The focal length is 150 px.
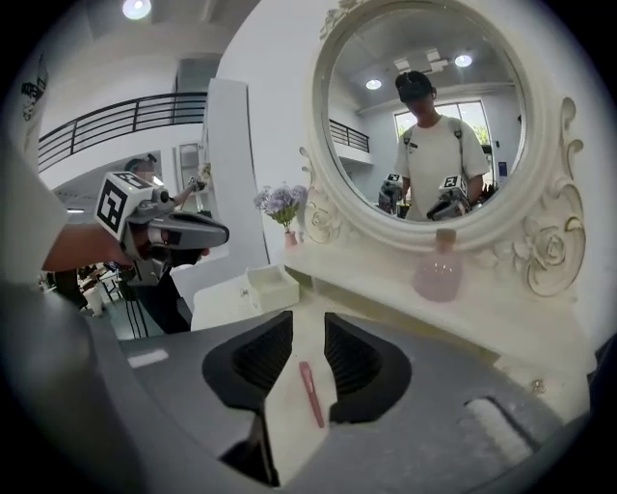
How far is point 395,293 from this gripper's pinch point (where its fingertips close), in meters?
0.19

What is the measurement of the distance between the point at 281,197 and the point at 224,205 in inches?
20.10

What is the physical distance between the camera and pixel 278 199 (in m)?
0.45

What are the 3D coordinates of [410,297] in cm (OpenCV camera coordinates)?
(16.3, 8.7, 19.8)

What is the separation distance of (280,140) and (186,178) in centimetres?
145.3

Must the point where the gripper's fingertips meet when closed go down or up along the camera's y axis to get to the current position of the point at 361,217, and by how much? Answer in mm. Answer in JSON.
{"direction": "up", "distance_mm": 111}

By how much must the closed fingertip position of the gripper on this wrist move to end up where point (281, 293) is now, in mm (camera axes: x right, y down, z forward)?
(-56, 64, 219)

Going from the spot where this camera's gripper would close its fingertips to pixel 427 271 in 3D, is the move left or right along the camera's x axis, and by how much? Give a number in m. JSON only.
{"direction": "right", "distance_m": 0.201}

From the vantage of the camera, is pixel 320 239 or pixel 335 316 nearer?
pixel 335 316

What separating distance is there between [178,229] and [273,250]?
0.76 m

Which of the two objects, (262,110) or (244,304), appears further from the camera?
(262,110)

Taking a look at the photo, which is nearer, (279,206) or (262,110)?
(279,206)

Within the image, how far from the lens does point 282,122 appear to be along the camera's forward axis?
480 mm

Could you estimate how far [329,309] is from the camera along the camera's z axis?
0.33 metres

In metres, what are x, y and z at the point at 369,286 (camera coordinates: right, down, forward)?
(0.112, 0.078, 0.249)

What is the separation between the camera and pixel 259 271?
0.43 metres

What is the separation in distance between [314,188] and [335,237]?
6.13 inches

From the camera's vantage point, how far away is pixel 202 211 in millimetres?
1759

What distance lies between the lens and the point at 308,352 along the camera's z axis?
224 mm

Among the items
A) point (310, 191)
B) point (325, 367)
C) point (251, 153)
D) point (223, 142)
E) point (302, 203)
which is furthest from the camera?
point (251, 153)

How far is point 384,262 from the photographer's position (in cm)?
30.7

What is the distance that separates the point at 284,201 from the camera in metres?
0.46

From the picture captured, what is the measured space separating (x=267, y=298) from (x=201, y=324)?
198 millimetres

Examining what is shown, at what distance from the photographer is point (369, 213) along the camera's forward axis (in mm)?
301

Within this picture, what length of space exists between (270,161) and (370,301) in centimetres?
70.7

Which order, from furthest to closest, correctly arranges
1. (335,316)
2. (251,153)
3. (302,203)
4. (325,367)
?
(251,153) > (302,203) > (325,367) > (335,316)

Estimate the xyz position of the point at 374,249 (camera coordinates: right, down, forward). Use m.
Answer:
(0.155, 0.014, 0.323)
